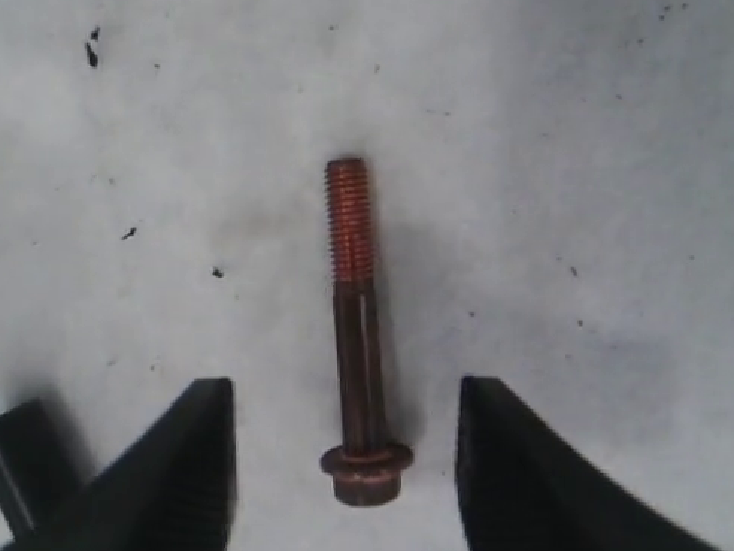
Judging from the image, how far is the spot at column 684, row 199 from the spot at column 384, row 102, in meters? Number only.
0.066
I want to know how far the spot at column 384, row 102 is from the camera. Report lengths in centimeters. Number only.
16.3
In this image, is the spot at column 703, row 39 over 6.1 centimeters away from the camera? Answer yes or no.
yes
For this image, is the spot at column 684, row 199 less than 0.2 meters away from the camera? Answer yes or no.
yes
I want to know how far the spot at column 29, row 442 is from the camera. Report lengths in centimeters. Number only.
18.3
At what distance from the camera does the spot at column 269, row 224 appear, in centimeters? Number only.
17.3
